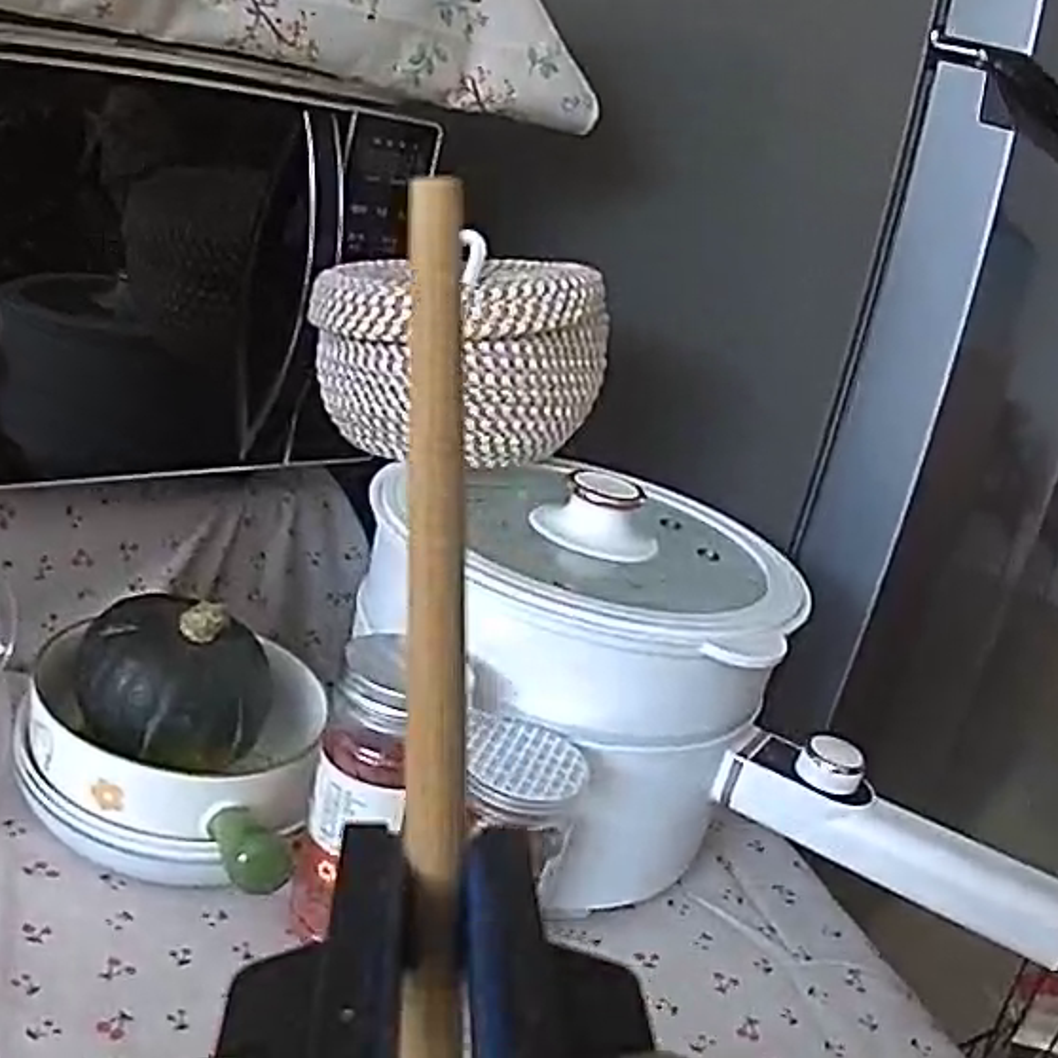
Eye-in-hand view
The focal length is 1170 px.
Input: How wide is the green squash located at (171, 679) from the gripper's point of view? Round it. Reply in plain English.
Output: Just about 10 cm.
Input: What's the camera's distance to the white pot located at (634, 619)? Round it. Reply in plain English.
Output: 51 cm from the camera.
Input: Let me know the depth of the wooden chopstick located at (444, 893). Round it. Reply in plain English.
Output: 12 cm, roughly.
